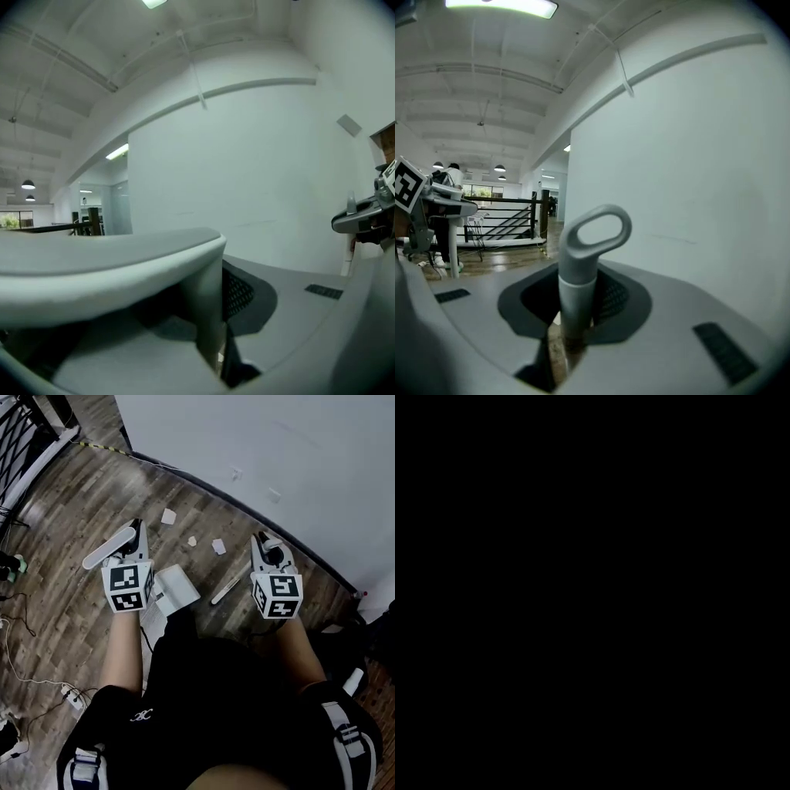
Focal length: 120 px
Measured in 3D, the distance from the spot at (633, 195) to the spot at (536, 235) is 278.0 cm.
The spot at (530, 136) appears at a camera distance of 400.8 cm.
Between the spot at (633, 195) and the spot at (527, 111), the one that lies farther from the camera is the spot at (527, 111).
